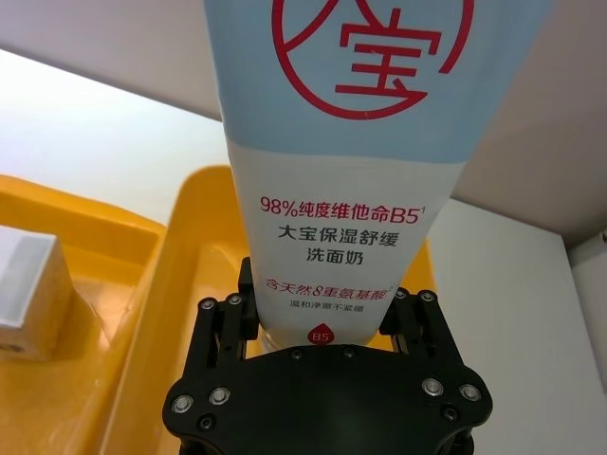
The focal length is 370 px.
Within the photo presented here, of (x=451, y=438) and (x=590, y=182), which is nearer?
(x=451, y=438)

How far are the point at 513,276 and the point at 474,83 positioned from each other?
48.8 centimetres

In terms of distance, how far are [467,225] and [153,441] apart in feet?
1.414

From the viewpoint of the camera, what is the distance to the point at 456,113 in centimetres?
7.3

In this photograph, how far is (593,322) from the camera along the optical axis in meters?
0.490

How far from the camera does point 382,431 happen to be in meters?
0.097

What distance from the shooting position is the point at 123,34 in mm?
385

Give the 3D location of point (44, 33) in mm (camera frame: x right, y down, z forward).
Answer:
(-285, -211, 404)

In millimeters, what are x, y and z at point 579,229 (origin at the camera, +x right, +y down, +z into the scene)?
(389, 5, 523)

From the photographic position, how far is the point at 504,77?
69 mm

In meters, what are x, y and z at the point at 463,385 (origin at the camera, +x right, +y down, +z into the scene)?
(0.047, 0.048, 0.111)

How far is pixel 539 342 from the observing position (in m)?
0.445

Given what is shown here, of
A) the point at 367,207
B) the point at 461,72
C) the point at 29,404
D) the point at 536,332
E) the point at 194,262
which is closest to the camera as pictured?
the point at 461,72

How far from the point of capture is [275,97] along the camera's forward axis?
7.2 centimetres

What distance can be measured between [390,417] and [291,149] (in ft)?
0.250

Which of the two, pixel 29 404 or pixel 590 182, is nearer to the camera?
pixel 29 404

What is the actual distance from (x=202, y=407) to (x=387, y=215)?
7.3 cm

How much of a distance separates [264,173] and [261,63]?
26mm

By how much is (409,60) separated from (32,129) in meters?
0.424

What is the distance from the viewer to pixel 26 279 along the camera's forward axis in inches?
8.42

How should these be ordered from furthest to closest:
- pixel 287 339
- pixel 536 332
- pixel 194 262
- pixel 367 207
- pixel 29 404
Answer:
1. pixel 536 332
2. pixel 194 262
3. pixel 29 404
4. pixel 287 339
5. pixel 367 207

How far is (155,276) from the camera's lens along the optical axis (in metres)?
0.228

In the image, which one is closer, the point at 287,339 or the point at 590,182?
the point at 287,339
